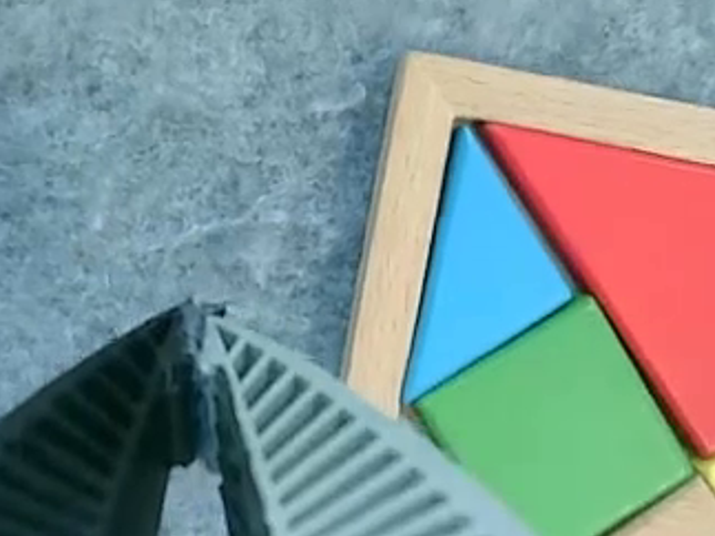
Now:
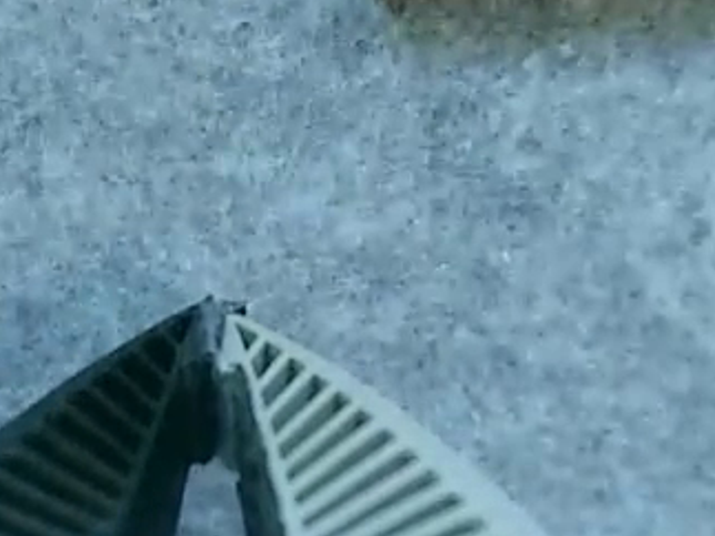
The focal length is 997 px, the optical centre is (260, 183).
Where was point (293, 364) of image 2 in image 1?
on the gripper
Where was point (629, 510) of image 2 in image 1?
out of view
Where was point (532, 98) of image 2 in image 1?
out of view
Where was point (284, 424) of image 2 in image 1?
on the gripper
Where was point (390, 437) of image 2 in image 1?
on the gripper
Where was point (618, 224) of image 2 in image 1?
out of view
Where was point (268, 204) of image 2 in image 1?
out of view
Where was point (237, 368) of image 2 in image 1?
on the gripper
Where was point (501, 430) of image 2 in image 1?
out of view
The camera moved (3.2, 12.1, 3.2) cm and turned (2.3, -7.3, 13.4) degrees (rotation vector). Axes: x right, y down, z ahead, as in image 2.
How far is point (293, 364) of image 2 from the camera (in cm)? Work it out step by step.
In image 1: it moves with the camera, so can't triangulate
Depth by eye ≈ 11.5 cm
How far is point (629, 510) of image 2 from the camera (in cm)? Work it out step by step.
In image 1: out of view, so can't triangulate
Depth by eye ≈ 12.6 cm
